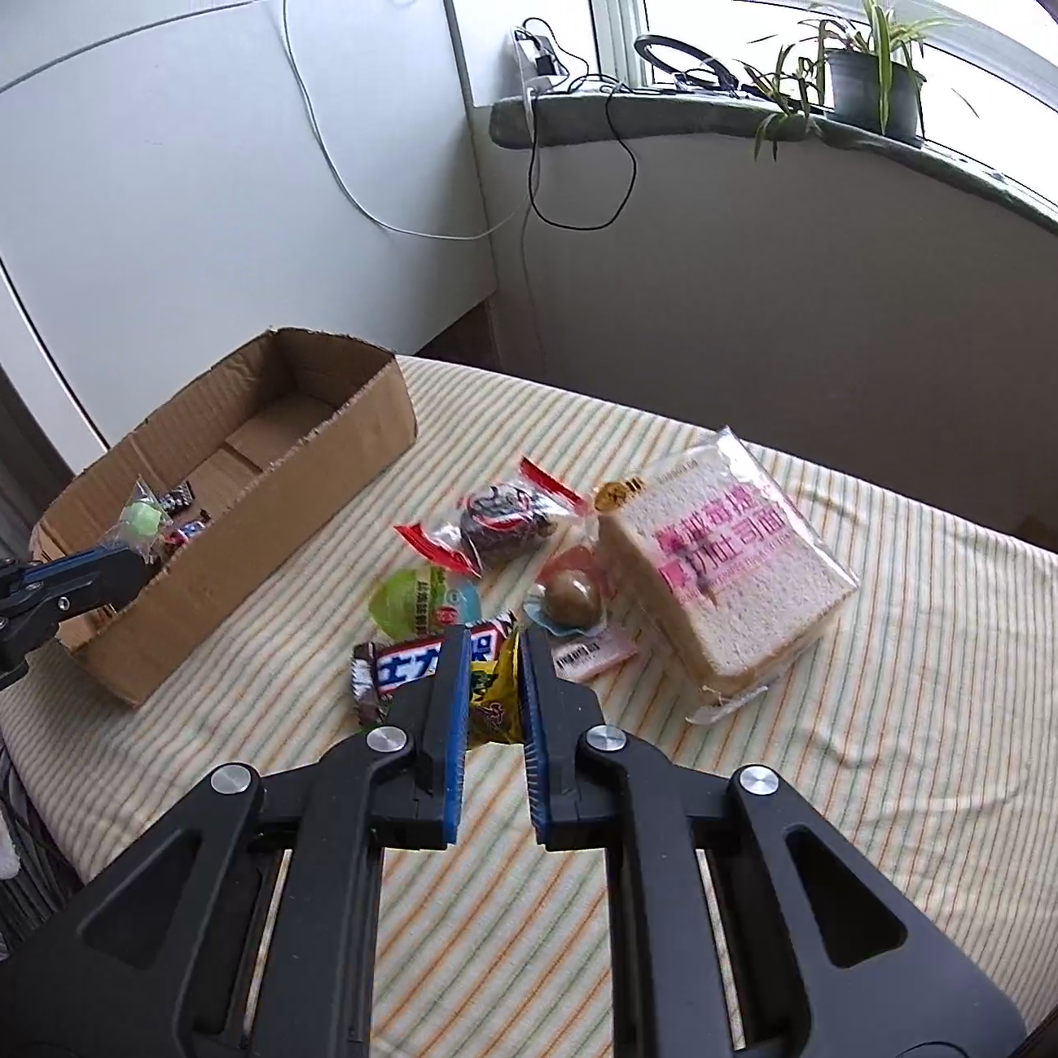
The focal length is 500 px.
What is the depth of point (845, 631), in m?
0.193
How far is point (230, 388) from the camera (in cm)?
36.1
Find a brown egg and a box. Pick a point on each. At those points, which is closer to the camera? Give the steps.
Brown egg: pixel (572, 597), depth ≈ 21.9 cm
Box: pixel (278, 435), depth ≈ 35.8 cm
Comparison: 21.9 < 35.8
Closer: brown egg
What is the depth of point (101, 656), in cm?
18.8
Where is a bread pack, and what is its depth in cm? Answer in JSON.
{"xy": [699, 534], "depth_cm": 20.3}
